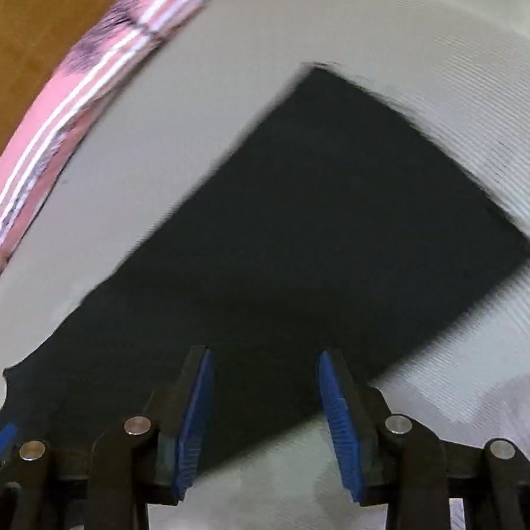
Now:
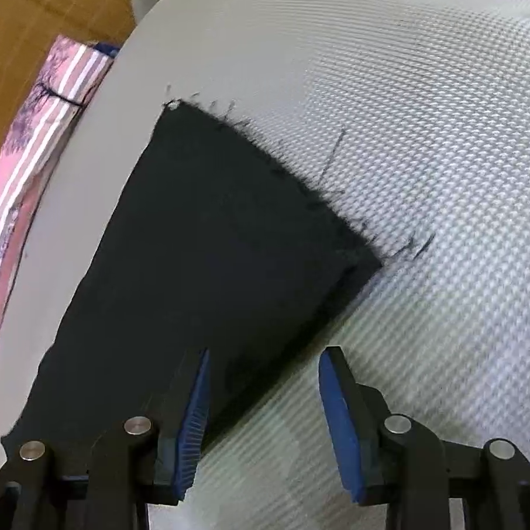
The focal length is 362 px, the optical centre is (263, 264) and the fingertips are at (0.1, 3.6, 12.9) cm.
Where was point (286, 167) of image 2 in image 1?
[450, 157]
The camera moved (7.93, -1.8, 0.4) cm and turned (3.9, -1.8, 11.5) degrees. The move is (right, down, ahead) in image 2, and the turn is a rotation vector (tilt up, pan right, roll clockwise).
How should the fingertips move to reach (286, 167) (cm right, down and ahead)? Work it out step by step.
Match in image 1: (450, 157)
Lens distortion: too large to triangulate
Depth ≈ 15.7 cm
Right of the camera ≈ 1.1 cm
Down from the camera ≈ -4.4 cm
Offset = (right, down, depth) − fingertips = (1.1, -4.4, 15.7) − (0.1, 3.6, 12.9) = (1.0, -8.0, 2.8) cm
Between the fingers? no
